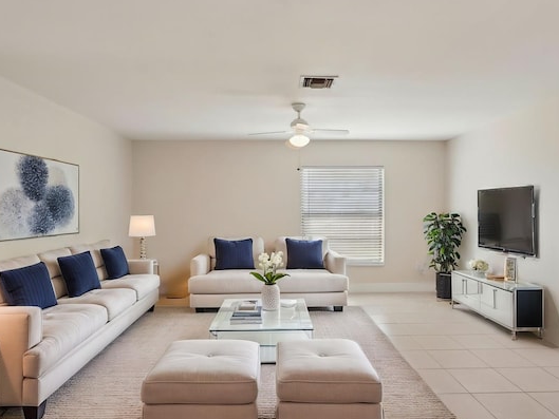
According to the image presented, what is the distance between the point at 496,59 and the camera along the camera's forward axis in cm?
339

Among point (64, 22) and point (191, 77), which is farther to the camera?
point (191, 77)

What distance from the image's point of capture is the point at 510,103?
4804mm

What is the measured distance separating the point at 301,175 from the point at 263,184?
622 millimetres

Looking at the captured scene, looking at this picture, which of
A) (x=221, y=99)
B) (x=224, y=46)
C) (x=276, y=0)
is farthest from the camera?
(x=221, y=99)

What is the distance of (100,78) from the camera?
3.96 meters

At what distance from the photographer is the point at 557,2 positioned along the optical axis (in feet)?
8.06

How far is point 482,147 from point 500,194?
3.10 ft

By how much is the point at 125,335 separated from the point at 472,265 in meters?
4.12

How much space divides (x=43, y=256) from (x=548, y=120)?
5049mm

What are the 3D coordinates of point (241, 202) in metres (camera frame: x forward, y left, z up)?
(7.41, 0.60, 0.12)

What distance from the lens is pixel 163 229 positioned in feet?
24.3

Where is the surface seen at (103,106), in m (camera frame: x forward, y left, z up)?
(5.00, 1.86, 1.09)

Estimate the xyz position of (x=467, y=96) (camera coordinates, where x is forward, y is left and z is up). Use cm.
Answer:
(450, -183, 110)

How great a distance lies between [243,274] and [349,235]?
225 cm

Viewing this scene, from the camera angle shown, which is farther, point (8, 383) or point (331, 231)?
point (331, 231)

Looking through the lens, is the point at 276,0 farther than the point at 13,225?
No

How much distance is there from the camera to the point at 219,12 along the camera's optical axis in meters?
2.63

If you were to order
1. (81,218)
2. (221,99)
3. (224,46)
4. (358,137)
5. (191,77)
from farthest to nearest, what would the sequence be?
(358,137), (81,218), (221,99), (191,77), (224,46)

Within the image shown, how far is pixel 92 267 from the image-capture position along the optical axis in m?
4.78

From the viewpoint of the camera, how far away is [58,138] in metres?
4.97

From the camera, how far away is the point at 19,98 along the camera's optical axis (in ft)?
13.9

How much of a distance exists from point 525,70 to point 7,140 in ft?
14.1
